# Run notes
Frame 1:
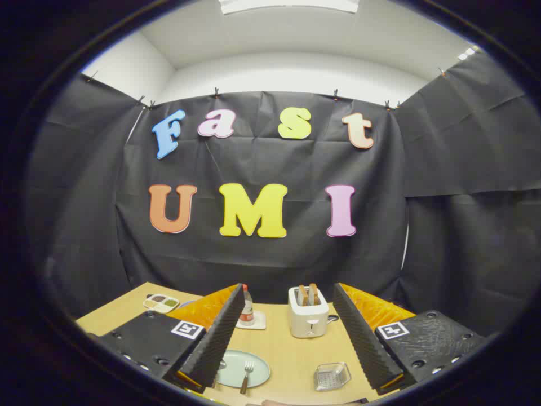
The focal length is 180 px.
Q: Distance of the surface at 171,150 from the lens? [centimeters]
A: Seen from the camera, the surface at 171,150 lies at a depth of 92.2 centimetres.
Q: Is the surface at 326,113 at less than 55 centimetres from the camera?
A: no
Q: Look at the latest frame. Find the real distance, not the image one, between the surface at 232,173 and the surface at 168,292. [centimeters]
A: A string stretched from the surface at 232,173 to the surface at 168,292 would measure 81.4 centimetres.
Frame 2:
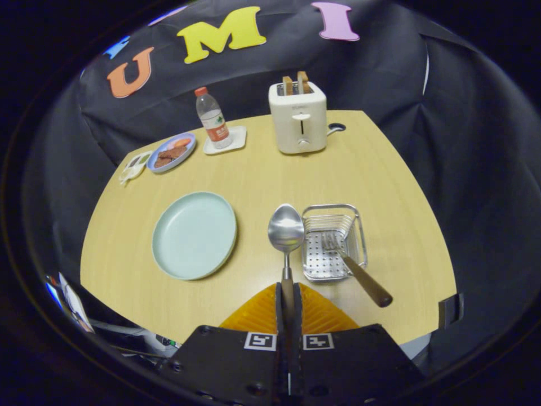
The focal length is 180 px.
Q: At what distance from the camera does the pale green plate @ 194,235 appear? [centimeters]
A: From where the picture was taken, the pale green plate @ 194,235 is about 34.3 centimetres away.
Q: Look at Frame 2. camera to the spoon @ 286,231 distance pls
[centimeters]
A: The camera's distance to the spoon @ 286,231 comes out to 17.7 centimetres.
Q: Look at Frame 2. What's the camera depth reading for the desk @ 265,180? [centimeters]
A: The scene depth at the desk @ 265,180 is 40.7 centimetres.
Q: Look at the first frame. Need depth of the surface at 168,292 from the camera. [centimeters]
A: Relative to the camera, the surface at 168,292 sits at a depth of 74.0 centimetres.
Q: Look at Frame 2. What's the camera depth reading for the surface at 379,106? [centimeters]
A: The surface at 379,106 appears at a camera distance of 58.1 centimetres.
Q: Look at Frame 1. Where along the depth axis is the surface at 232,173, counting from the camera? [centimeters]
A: In camera coordinates, the surface at 232,173 has a depth of 90.5 centimetres.
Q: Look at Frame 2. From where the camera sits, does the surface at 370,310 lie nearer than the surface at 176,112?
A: yes
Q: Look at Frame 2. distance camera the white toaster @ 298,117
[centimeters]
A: The white toaster @ 298,117 lies at roughly 33.3 centimetres from the camera.
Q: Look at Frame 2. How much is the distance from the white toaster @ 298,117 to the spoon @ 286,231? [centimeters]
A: The distance from the white toaster @ 298,117 to the spoon @ 286,231 is 28.4 centimetres.
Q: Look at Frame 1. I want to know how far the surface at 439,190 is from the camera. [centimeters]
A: The surface at 439,190 has a depth from the camera of 53.9 centimetres.
